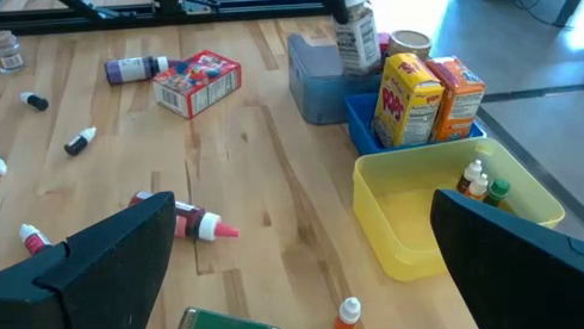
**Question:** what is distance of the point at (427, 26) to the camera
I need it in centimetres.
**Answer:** 282.7

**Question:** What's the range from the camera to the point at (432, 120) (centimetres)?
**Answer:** 45.6

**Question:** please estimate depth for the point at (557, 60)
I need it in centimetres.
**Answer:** 255.9

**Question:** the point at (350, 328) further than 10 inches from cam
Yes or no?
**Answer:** Yes

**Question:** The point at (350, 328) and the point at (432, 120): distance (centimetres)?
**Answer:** 24.9

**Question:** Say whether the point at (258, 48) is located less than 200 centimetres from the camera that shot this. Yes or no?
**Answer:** Yes

